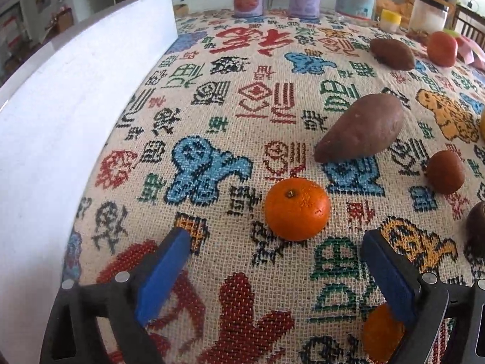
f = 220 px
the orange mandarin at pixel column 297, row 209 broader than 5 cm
no
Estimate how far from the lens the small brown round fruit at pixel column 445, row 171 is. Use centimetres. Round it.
Approximately 12 cm.
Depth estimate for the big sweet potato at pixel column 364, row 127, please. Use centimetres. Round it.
That's 13 cm.
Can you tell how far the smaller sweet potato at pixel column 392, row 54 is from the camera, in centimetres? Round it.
Looks like 23 cm.
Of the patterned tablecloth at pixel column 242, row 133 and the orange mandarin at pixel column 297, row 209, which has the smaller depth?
the orange mandarin
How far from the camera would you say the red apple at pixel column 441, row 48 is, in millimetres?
Roughly 253 mm.
